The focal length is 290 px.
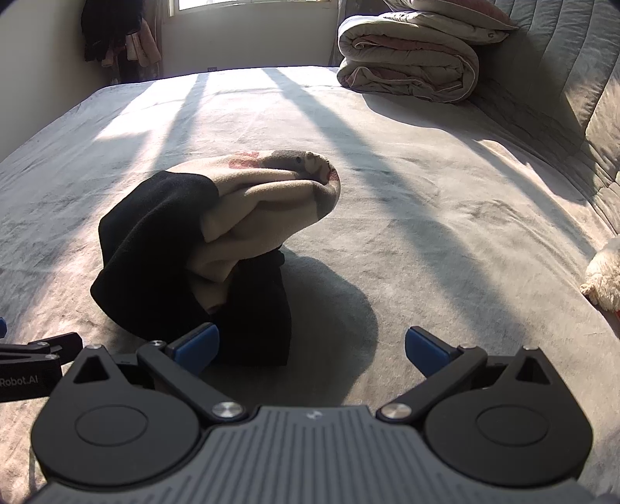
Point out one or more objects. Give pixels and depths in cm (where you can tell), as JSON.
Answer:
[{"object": "garment", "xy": [201, 247], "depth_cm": 20.1}, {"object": "padded headboard", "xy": [561, 78]}]

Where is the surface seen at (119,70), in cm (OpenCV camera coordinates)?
(-163.9, -159.5, 165.5)

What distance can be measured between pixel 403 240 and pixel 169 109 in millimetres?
780

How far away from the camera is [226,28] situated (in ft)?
5.638

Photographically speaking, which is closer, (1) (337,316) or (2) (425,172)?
(1) (337,316)

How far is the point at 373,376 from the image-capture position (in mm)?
202

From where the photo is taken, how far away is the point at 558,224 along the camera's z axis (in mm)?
348

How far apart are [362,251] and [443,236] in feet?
0.357

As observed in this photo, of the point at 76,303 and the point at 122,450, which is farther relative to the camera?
the point at 76,303

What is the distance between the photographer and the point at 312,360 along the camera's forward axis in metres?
0.211

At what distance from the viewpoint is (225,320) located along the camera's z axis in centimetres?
20.5

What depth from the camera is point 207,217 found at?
19.2 cm

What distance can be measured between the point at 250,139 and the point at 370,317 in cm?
41.8

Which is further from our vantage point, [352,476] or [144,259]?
[144,259]

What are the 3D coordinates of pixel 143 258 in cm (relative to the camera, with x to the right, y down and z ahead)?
(-11.5, 0.1, 17.4)

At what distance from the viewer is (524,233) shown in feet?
1.090

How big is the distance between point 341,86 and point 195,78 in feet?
2.380

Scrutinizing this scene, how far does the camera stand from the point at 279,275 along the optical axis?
0.254 metres
